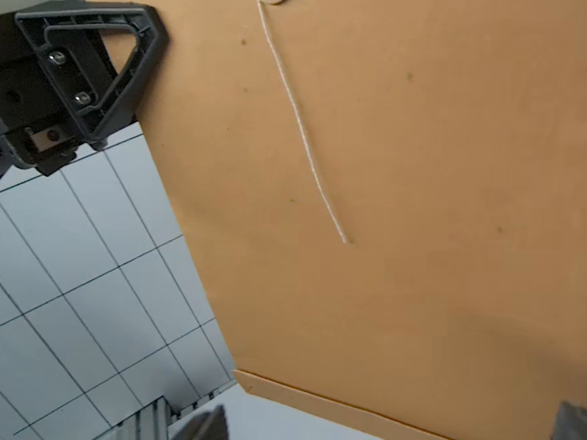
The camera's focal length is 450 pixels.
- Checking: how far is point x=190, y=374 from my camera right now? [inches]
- Somewhere near 35.6 inches.
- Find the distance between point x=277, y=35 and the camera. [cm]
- Around 17.6 centimeters.
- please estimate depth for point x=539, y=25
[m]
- I'd say 0.114 meters.
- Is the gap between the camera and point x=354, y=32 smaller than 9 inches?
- yep
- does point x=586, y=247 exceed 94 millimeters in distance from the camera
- yep
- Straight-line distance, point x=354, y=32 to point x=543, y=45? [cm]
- Around 6.5 centimeters, point to point.
